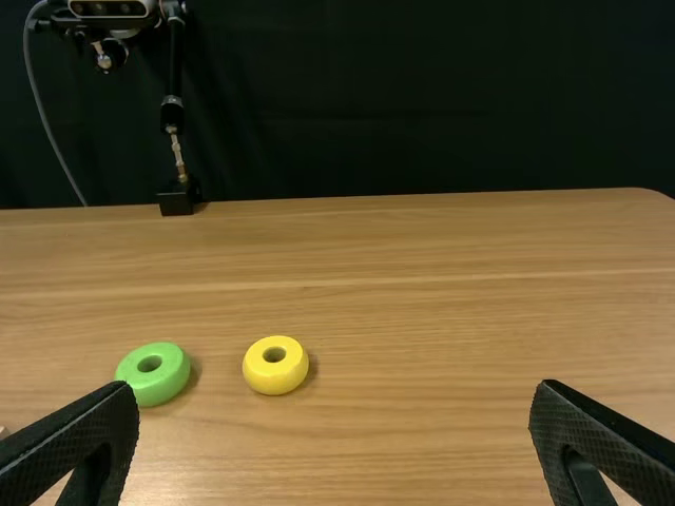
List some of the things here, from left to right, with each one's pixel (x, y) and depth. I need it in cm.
- green ring: [156, 373]; 29.4 cm
- yellow ring: [277, 365]; 29.8 cm

